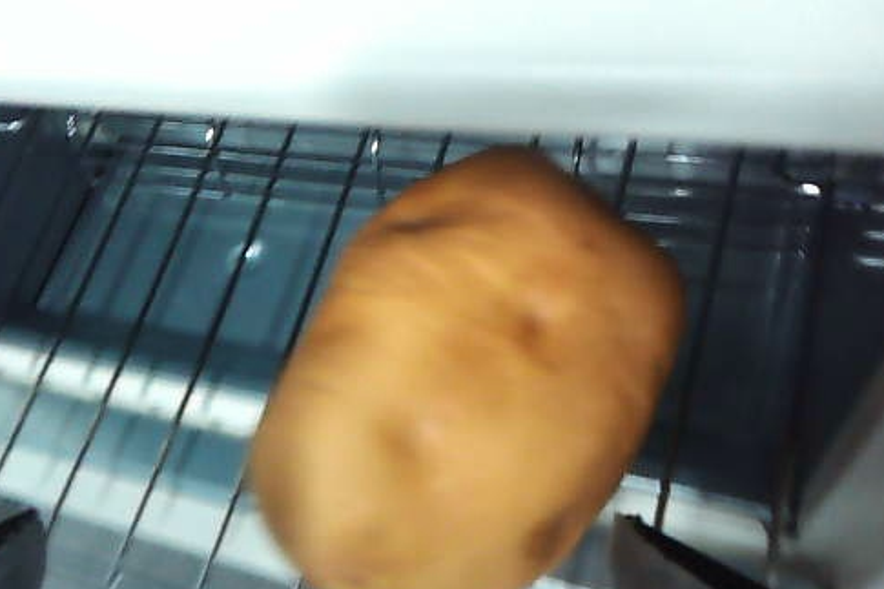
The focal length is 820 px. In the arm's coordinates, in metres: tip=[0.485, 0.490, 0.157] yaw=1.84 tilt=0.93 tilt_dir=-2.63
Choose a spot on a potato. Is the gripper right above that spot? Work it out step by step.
Potato: pixel (469, 383)
Where the gripper would land: (342, 531)
Error right in the image ~ 0.025 m
Error up in the image ~ 0.014 m
Image right, in the arm's axes = (cos(yaw), sin(yaw)) = (cos(1.84), sin(1.84)) = (-0.266, 0.964)
Image up, in the arm's axes = (-sin(yaw), cos(yaw)) = (-0.964, -0.266)
Move = error right * image right + error up * image up = 0.025 * (-0.266, 0.964) + 0.014 * (-0.964, -0.266) = (-0.020, 0.020) m
New position = tip + move = (0.485, 0.490) + (-0.020, 0.020) = (0.465, 0.510) m
Length of the move = sqrt((-0.020)**2 + 0.020**2) = 0.028 m
Lined up (within 0.02 m)? 0.028 >= 0.02, so no
